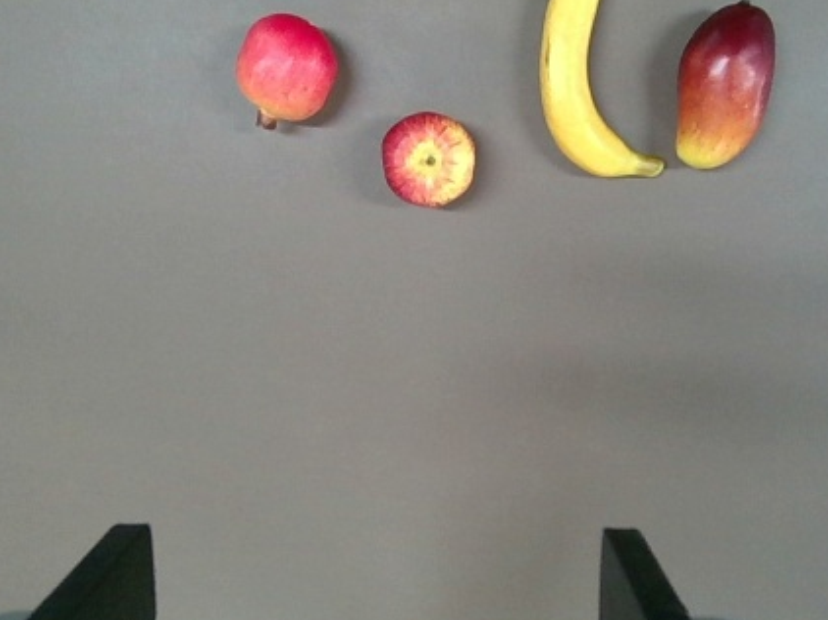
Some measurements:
### To protect a centred gripper from the banana at <585, 140>, on which side should a bumper pad go, left or right?
right

### If you traced a finger across the picture starting from its left side, would it hit the banana at <585, 140> after the apple at <428, 146>?
yes

